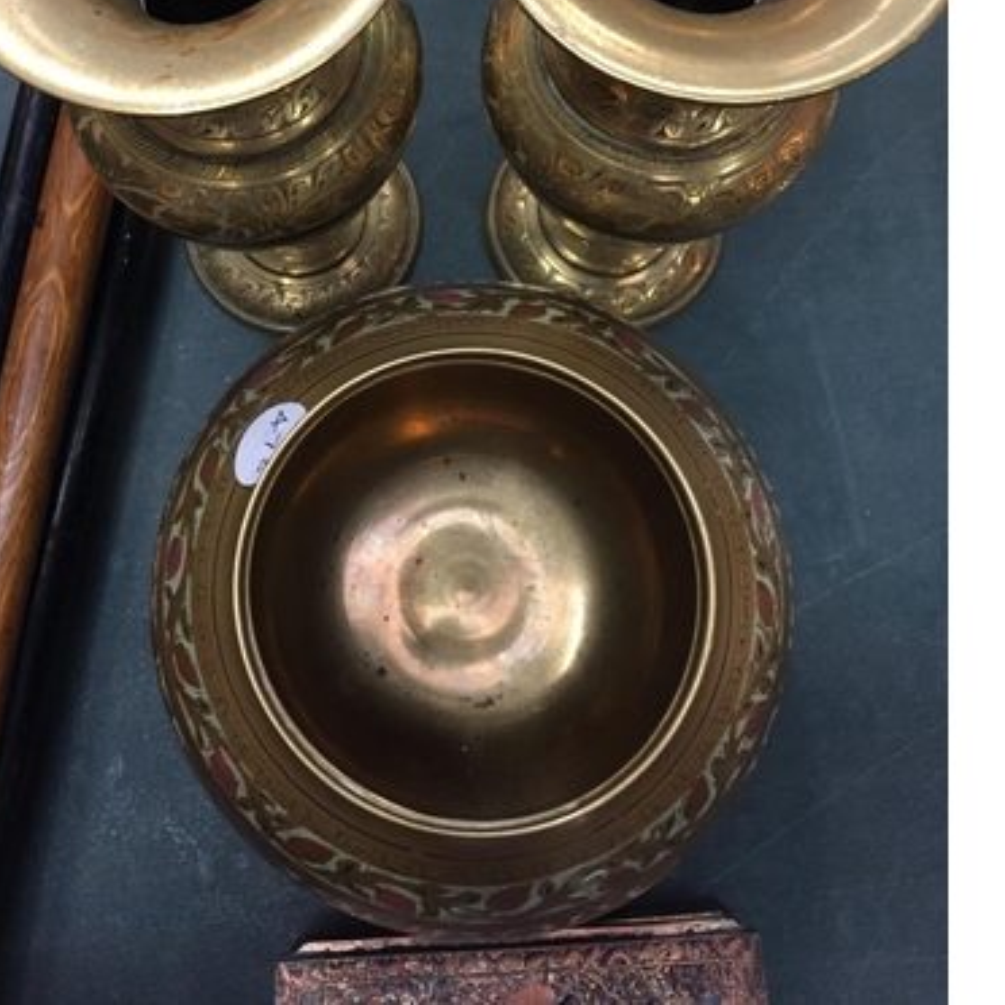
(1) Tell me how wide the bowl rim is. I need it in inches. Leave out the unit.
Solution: 4.9
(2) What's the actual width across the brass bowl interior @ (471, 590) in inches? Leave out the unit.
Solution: 5.4
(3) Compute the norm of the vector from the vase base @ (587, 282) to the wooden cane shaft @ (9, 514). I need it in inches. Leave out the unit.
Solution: 8.8
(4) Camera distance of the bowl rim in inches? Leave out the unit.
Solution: 18.2
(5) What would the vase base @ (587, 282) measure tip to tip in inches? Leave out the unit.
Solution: 3.2
